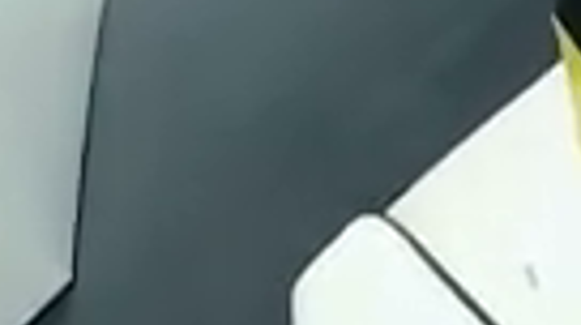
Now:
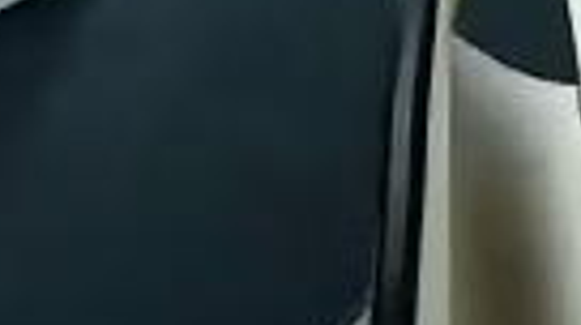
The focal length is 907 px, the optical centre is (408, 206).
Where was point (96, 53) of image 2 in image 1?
out of view
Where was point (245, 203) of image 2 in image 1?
out of view
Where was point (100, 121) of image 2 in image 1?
out of view
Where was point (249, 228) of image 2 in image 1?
out of view
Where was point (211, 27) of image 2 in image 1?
out of view
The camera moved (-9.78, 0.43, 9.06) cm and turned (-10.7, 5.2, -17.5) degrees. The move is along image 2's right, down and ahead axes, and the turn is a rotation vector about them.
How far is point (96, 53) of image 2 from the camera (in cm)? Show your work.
Match in image 1: out of view, so can't triangulate
Depth by eye ≈ 37.2 cm
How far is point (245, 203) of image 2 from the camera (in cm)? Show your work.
Match in image 1: out of view, so can't triangulate
Depth by eye ≈ 28.4 cm
